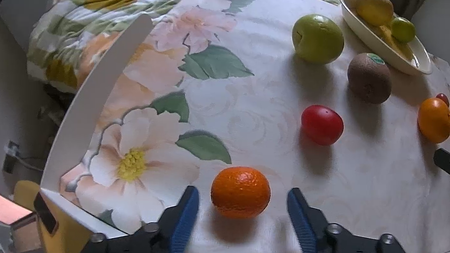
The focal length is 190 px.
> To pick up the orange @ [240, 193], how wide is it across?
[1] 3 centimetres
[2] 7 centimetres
[1] 3 centimetres
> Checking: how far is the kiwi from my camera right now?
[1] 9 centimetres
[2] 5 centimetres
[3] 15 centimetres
[3] 15 centimetres
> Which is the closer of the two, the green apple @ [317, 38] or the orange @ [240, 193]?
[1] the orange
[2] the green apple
[1] the orange
